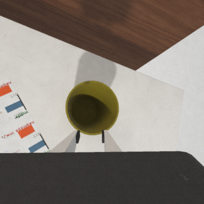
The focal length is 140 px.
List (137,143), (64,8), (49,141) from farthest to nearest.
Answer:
(64,8) > (137,143) > (49,141)

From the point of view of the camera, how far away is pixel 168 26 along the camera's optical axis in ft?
1.53

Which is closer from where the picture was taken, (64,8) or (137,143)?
(137,143)

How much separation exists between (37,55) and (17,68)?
4.9 centimetres

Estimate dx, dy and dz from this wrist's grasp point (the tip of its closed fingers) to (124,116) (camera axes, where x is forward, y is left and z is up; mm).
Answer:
(190, -66, 0)

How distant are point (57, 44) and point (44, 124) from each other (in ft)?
0.58

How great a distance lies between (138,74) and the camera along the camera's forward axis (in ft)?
1.22

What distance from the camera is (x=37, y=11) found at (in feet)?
1.81

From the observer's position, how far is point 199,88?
5.075ft

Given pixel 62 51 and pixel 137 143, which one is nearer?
pixel 62 51

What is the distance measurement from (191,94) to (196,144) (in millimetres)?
517

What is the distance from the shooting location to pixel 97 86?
25.0 cm

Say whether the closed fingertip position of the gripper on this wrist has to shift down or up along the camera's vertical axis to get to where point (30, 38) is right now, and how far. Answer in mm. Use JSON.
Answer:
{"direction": "up", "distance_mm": 169}

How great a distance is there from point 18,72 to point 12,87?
34 millimetres

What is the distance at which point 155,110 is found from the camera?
0.37m

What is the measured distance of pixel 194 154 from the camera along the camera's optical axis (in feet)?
4.60

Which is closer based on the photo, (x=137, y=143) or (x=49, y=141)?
(x=49, y=141)

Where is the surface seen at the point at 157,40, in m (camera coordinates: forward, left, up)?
(0.543, -0.213, 0.234)

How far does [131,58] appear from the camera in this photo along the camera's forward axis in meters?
0.70

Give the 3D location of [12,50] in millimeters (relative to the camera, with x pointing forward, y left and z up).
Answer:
(289, 184, 105)

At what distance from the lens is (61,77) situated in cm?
31.1

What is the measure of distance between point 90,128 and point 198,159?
1599 mm

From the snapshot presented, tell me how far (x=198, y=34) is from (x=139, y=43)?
156.3cm

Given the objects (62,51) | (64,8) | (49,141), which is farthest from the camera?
(64,8)

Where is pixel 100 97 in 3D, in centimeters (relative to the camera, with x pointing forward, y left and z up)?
(28.4, 0.4, 0.8)

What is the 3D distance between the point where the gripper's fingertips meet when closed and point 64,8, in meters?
0.53

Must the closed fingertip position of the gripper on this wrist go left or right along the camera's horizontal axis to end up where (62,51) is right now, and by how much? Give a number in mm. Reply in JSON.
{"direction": "left", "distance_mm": 77}
